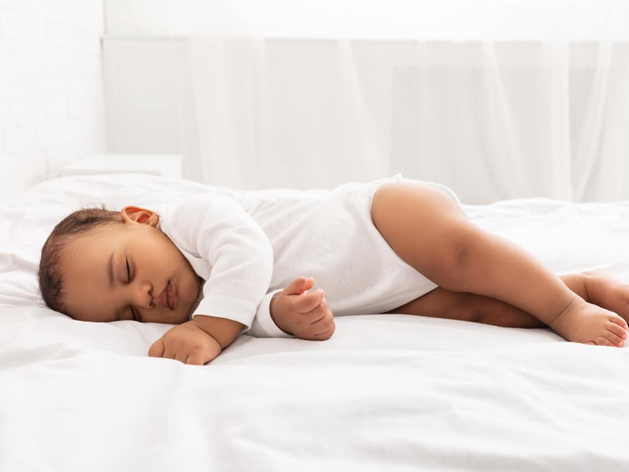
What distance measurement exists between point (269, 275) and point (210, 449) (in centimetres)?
45

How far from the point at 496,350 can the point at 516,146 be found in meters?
2.40

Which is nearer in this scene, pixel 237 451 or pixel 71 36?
pixel 237 451

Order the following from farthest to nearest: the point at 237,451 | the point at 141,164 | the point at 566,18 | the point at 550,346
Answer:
the point at 566,18, the point at 141,164, the point at 550,346, the point at 237,451

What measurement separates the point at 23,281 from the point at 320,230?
1.85ft

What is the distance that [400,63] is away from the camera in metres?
2.98

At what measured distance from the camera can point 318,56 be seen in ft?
9.75

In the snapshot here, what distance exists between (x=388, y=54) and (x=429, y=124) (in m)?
0.41

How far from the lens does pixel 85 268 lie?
95 cm

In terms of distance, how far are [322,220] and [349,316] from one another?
189 millimetres

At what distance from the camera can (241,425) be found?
1.85ft

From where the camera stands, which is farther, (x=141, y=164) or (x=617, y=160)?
(x=617, y=160)

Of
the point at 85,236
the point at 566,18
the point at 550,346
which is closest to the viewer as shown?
the point at 550,346

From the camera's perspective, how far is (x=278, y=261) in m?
1.08

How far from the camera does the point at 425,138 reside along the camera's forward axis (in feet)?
10.0

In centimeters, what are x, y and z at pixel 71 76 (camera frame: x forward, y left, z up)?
(256, 106, 69)

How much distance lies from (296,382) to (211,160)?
94.5 inches

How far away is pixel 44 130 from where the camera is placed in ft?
7.39

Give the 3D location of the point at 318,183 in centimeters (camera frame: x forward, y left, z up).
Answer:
(309, -2, 27)

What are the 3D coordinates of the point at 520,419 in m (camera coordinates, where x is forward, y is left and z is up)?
(0.59, -0.21, -0.18)

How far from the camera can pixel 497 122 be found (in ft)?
9.71

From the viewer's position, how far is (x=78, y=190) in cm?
166

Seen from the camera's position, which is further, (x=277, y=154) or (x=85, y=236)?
(x=277, y=154)
